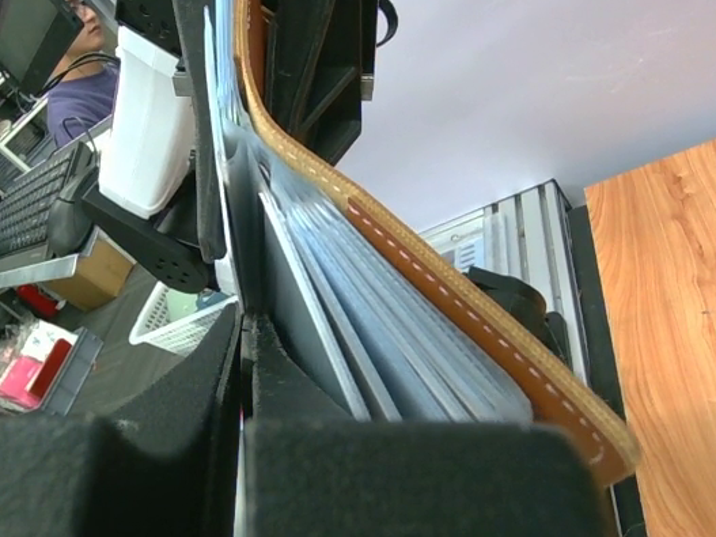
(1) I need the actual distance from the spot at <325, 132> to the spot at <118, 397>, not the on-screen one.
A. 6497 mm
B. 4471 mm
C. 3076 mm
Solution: C.
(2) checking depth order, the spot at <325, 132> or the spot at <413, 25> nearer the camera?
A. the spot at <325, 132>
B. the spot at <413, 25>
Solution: A.
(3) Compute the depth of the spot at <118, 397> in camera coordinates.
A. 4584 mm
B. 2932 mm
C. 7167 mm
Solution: B.
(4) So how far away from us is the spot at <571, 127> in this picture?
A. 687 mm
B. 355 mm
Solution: A.
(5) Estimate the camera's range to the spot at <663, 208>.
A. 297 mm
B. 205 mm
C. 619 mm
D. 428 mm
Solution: C.
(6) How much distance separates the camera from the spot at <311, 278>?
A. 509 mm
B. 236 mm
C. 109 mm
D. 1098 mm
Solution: C.
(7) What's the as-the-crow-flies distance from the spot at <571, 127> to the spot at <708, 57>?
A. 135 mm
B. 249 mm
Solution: A.
